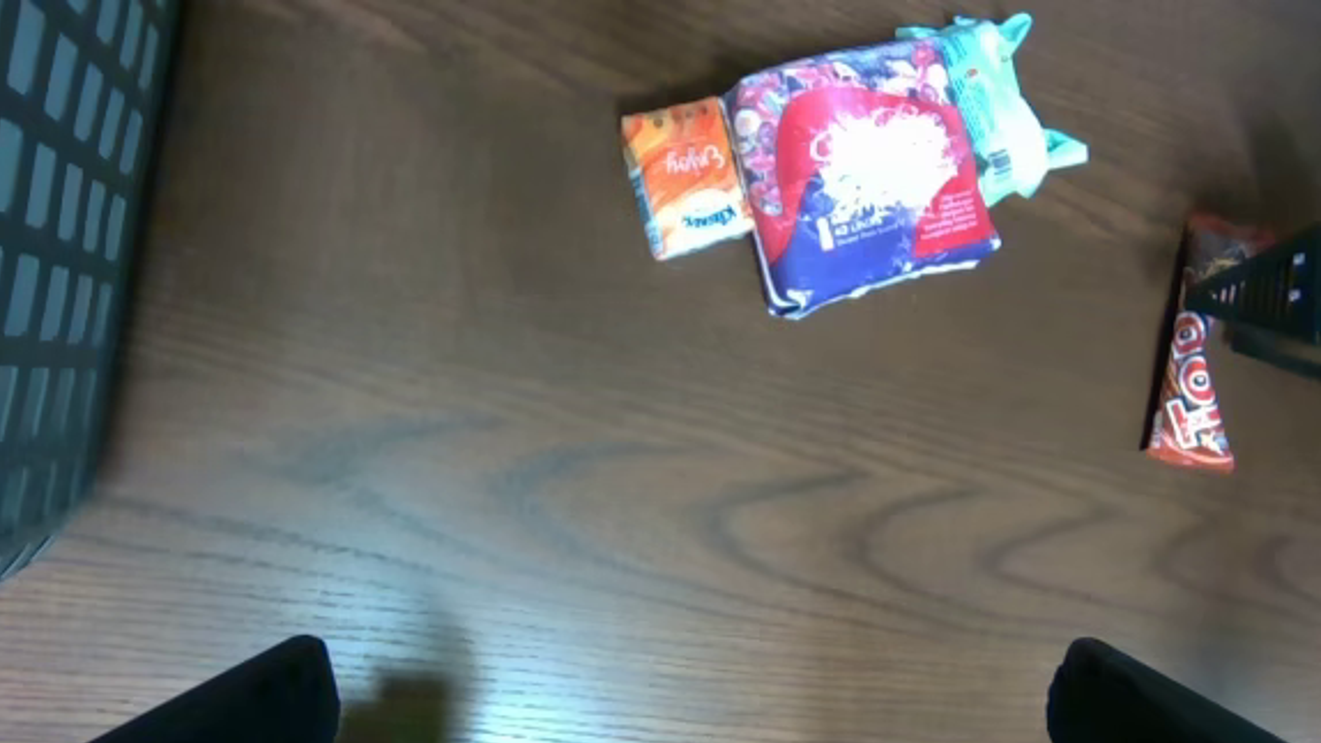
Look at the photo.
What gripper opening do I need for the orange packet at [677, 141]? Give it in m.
Approximately 0.054 metres.

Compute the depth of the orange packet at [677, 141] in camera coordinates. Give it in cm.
I'd estimate 38.5 centimetres.

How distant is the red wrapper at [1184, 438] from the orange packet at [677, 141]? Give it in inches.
It comes to 15.2 inches.

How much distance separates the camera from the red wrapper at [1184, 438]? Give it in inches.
Somewhere near 19.5 inches.

